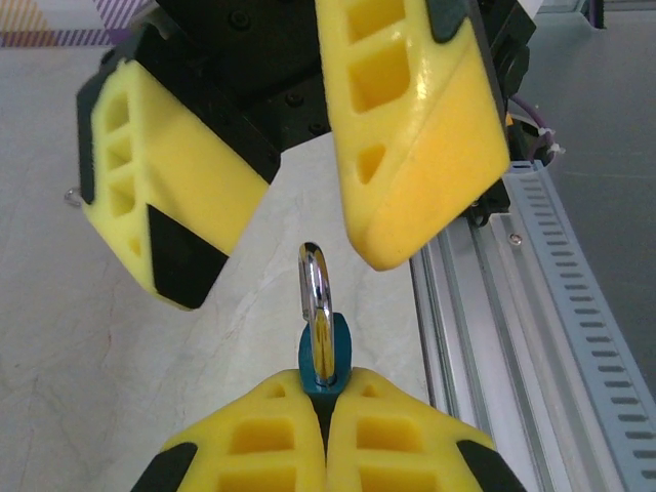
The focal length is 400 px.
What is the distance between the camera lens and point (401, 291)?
321 mm

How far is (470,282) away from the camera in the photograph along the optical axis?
324 mm

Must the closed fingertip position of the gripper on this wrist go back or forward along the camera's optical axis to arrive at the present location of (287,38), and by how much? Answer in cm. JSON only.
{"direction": "forward", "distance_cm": 2.4}

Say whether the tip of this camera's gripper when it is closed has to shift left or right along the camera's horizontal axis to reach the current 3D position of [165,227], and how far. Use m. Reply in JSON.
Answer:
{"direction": "left", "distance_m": 0.038}

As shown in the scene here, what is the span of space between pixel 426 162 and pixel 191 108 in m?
0.078

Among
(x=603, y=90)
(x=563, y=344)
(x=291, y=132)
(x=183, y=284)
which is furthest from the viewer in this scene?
(x=603, y=90)

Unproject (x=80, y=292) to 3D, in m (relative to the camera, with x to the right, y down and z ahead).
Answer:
(-0.200, 0.037, 0.330)

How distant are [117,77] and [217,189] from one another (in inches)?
1.49

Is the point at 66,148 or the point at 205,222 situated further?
the point at 66,148

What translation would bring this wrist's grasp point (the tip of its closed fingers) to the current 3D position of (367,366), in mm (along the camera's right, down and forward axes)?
(31, 49, 193)

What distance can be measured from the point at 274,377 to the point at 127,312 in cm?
27.3

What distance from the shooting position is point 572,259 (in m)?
0.334

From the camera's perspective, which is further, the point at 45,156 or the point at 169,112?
the point at 45,156

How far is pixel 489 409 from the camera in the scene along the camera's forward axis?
26.4cm

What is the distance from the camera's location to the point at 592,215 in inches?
14.23

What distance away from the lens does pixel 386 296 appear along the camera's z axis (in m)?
0.319

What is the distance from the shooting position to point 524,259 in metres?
0.335

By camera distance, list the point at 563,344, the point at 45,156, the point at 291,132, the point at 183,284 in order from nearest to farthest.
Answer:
1. the point at 183,284
2. the point at 291,132
3. the point at 563,344
4. the point at 45,156

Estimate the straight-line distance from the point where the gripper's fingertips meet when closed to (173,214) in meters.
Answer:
0.057

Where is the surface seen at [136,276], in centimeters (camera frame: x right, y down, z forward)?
(-4.2, 0.7, 9.0)

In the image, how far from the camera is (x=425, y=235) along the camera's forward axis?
0.236 feet

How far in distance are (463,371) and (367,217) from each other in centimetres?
25.2

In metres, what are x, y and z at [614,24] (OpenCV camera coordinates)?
(0.418, -0.320, 0.571)

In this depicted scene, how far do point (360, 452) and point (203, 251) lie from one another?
0.212ft

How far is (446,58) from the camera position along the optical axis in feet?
0.197

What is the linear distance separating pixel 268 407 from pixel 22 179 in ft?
1.524

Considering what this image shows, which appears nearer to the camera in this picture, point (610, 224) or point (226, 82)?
point (226, 82)
